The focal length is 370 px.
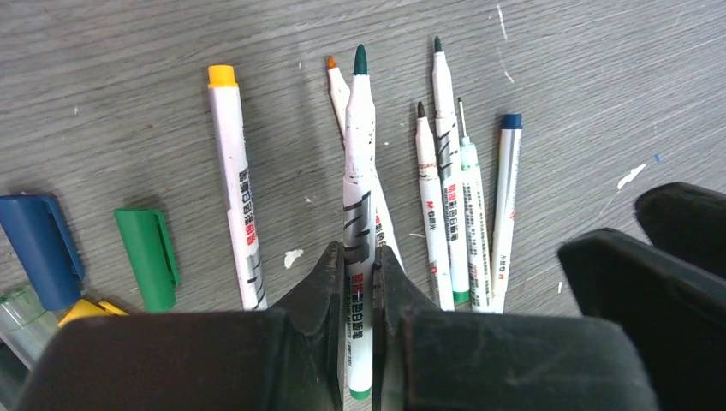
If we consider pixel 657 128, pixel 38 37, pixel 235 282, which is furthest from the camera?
pixel 657 128

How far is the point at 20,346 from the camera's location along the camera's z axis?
0.128 meters

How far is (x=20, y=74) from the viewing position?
0.381 feet

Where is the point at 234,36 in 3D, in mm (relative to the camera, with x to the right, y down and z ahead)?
(-48, -64, 137)

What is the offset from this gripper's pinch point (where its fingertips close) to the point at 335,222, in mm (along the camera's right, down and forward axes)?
(-10, -11, 21)

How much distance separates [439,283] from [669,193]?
113 mm

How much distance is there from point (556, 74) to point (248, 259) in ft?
0.613

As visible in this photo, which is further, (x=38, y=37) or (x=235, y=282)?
(x=235, y=282)

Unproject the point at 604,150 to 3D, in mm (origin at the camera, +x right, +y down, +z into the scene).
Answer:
(153, -37, 232)

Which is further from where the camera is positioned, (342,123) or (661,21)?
(661,21)

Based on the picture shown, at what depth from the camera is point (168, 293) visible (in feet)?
0.464

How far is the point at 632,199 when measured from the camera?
0.255m

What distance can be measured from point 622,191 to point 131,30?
28.8 centimetres

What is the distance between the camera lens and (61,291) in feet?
0.414

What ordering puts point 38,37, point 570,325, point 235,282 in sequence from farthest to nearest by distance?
point 235,282 > point 38,37 > point 570,325

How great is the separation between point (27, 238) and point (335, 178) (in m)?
0.110

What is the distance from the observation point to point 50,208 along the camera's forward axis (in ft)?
0.404

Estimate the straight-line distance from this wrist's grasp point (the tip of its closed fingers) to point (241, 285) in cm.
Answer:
5.0

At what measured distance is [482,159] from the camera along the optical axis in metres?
0.196

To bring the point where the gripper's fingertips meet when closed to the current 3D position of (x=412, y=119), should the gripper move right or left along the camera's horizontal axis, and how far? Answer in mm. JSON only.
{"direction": "right", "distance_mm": 26}

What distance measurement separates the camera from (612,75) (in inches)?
8.63

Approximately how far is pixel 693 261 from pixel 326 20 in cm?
14.5

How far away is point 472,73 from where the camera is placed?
181mm

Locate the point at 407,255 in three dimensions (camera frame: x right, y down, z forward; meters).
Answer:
(0.023, 0.025, 0.191)

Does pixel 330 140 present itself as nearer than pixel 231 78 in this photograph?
No

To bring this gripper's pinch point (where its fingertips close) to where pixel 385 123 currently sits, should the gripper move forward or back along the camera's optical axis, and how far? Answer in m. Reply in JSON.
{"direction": "forward", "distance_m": 0.020}

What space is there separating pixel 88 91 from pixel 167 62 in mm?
27
